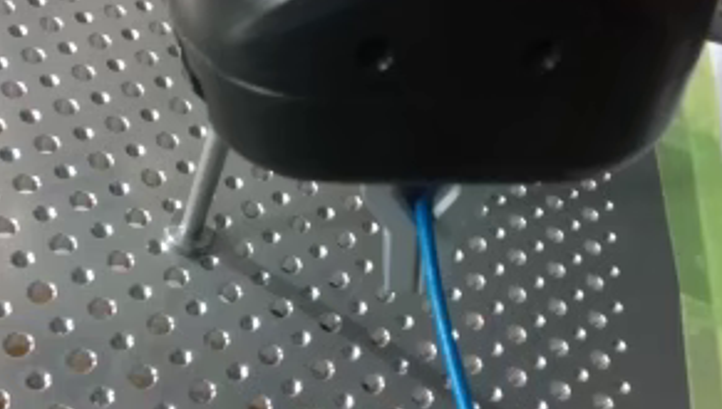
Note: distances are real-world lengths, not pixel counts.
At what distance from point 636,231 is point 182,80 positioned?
22.9 centimetres

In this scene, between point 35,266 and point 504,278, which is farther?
point 504,278

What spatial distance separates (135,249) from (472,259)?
14.2cm

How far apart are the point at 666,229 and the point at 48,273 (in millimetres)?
291

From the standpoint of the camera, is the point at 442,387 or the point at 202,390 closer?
the point at 202,390

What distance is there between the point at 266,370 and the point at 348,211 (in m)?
0.08

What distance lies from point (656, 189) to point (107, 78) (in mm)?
277

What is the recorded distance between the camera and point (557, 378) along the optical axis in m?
0.31

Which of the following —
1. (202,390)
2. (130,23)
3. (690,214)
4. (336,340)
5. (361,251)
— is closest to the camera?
(202,390)

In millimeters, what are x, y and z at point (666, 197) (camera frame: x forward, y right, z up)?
(398, 160, 4)

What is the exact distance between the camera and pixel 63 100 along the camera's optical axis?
0.992ft

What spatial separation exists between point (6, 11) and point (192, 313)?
0.512 ft

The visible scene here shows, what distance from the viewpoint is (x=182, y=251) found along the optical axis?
0.28 meters

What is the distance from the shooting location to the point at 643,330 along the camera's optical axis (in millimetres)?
339

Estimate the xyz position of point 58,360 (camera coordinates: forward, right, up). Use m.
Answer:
(0.243, -0.098, -0.051)

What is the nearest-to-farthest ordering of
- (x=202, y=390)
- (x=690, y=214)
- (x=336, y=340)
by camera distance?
(x=202, y=390)
(x=336, y=340)
(x=690, y=214)

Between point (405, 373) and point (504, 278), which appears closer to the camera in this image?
point (405, 373)

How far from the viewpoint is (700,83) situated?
1.529 feet

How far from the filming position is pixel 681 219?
0.39 m

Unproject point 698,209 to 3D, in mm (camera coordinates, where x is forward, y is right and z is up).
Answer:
(401, 179, -3)

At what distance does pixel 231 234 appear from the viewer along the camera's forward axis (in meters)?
0.29

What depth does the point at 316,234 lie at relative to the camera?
307 millimetres

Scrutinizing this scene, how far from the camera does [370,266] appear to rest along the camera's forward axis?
0.31m
